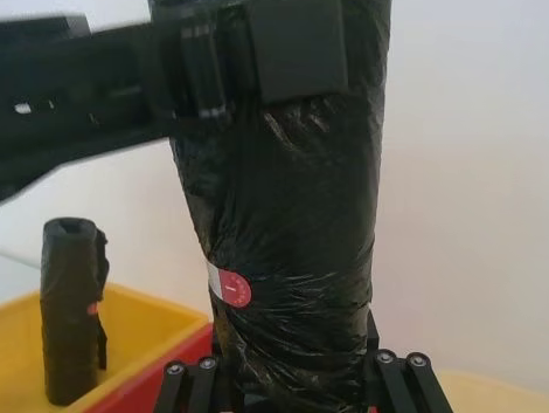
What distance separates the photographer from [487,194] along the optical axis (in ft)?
1.24

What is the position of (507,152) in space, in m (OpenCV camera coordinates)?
(0.185, -0.043, 0.365)

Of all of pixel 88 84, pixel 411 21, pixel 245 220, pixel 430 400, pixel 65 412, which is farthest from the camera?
pixel 411 21

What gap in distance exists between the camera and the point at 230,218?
0.361 ft

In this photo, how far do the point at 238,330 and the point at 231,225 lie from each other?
0.116ft

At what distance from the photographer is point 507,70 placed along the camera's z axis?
14.05 inches

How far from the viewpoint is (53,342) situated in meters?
0.38

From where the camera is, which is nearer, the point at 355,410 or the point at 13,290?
the point at 355,410

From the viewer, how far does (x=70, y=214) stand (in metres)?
0.64

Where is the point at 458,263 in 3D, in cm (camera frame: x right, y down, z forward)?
(16.3, 5.1, 40.5)

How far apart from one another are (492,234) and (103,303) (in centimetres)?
38.1

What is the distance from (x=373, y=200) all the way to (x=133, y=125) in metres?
0.06

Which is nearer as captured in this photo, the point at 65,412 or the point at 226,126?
the point at 226,126

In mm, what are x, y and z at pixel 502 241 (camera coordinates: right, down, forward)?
(191, 29, 382)

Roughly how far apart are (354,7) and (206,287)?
48.2cm

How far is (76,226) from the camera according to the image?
0.38 meters

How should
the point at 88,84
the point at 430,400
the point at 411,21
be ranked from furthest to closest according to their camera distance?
the point at 411,21 → the point at 430,400 → the point at 88,84

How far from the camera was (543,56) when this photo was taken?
13.65 inches

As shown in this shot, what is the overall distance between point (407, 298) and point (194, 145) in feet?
1.24

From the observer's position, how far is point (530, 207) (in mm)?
365

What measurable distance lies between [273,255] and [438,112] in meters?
0.32

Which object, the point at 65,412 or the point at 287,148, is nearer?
the point at 287,148

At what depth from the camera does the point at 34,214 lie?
2.202 feet
